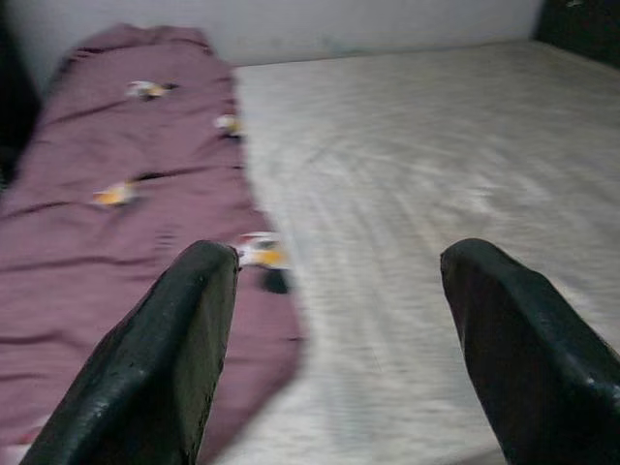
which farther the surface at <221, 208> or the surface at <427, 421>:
The surface at <221, 208>
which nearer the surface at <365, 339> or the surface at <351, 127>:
The surface at <365, 339>
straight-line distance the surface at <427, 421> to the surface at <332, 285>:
22.1cm
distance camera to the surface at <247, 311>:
51.7cm
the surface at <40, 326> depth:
50.1cm
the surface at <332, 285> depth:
58.3cm
